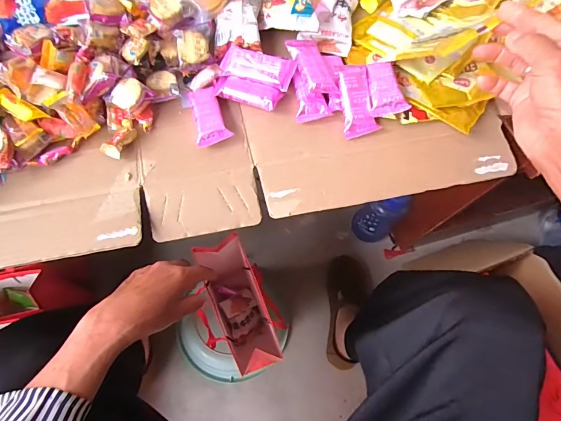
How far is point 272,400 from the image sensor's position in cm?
76.5

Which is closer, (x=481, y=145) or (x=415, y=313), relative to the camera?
(x=415, y=313)

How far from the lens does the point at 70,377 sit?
28.5 centimetres

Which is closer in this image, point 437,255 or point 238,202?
point 238,202

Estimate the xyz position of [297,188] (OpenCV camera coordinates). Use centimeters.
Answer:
(2.0, -2.7, 43.6)

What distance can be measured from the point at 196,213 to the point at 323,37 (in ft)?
1.034

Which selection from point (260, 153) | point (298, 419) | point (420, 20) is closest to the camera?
point (260, 153)

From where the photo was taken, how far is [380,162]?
458 millimetres

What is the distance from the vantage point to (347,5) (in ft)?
1.723

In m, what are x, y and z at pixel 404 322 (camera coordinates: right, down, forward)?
(0.150, 0.138, 0.449)

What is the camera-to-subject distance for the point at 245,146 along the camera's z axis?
0.449 meters

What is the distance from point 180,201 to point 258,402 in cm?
54.4

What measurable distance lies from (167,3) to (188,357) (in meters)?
0.664

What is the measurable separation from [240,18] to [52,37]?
0.811 ft

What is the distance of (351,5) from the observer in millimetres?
533

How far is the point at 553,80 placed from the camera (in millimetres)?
295

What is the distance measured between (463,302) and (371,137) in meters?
0.217

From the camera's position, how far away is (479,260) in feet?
2.459

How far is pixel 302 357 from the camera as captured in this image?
80.1 centimetres

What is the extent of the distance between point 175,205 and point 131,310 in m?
0.144

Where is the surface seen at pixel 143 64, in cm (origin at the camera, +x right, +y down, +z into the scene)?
(-18.0, -19.0, 44.2)

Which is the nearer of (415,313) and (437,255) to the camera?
(415,313)

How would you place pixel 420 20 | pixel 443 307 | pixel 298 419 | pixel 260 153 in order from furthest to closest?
pixel 298 419
pixel 420 20
pixel 260 153
pixel 443 307
